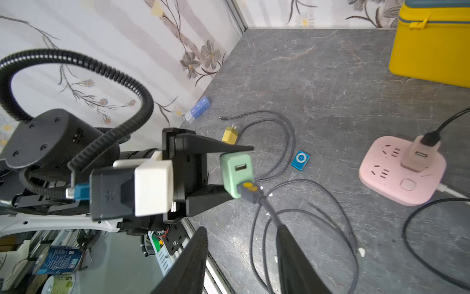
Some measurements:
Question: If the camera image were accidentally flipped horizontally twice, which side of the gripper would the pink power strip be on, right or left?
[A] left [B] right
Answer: [B] right

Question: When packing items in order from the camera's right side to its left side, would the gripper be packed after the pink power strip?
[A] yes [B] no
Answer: [A] yes

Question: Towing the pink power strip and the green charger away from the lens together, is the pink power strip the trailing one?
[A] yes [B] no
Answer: [B] no

